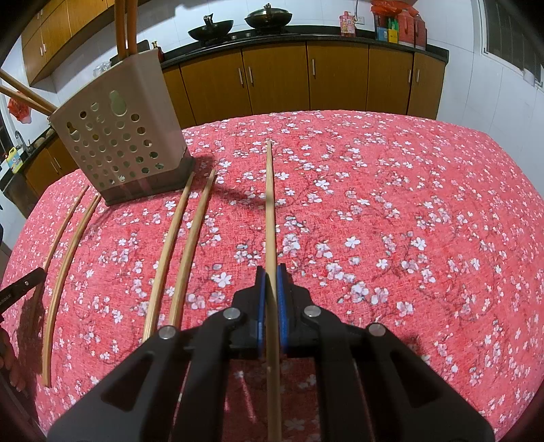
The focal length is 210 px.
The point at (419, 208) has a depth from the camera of 6.0 inches.
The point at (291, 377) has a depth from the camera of 3.5 inches.
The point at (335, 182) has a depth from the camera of 7.2 inches.
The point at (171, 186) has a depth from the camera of 8.0 inches.
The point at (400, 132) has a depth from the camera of 9.7 inches.
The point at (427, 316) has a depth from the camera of 3.8 inches.
